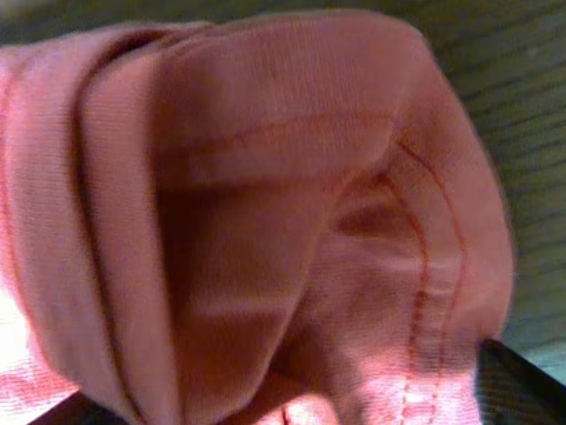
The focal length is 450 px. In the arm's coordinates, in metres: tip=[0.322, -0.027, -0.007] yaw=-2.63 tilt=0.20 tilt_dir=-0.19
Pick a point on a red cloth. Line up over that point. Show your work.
Red cloth: pixel (191, 203)
Where the gripper would land: (316, 381)
Offset right in the picture: about -0.019 m
Offset up in the picture: about 0.043 m
Picture right, in the arm's axes = (cos(yaw), sin(yaw)) = (cos(-2.63), sin(-2.63)) = (-0.872, -0.490)
Picture up, in the arm's axes = (-sin(yaw), cos(yaw)) = (0.490, -0.872)
Move = offset right * picture right + offset up * picture up = -0.019 * (-0.872, -0.490) + 0.043 * (0.490, -0.872) = (0.038, -0.028) m
Target = tip + move = (0.322, -0.027) + (0.038, -0.028) = (0.360, -0.055) m
Length of the move = sqrt(0.038^2 + (-0.028)^2) = 0.047 m
Lined up before moving (within 0.02 m)? 0.047 >= 0.02, so no
